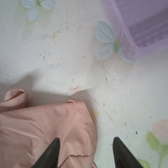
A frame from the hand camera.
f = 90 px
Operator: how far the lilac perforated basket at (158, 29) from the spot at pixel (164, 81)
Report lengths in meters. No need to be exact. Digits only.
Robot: 0.10
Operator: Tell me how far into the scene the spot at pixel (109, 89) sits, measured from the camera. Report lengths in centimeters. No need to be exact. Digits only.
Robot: 21
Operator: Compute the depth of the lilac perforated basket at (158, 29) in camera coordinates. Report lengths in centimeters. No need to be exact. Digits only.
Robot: 18
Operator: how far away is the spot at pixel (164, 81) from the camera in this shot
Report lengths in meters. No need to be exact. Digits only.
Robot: 0.18
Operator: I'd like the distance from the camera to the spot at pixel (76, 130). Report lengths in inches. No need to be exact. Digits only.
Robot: 9
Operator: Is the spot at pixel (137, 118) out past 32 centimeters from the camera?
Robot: no
